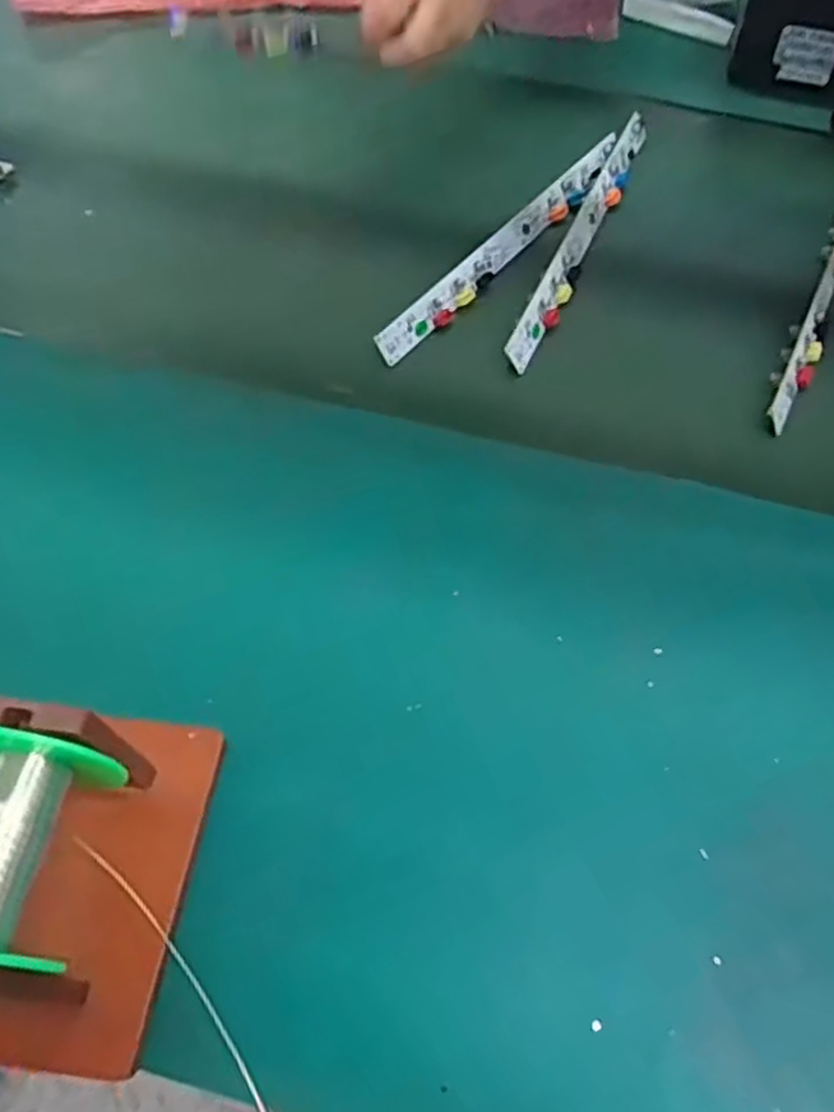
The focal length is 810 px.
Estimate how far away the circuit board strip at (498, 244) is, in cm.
58.2
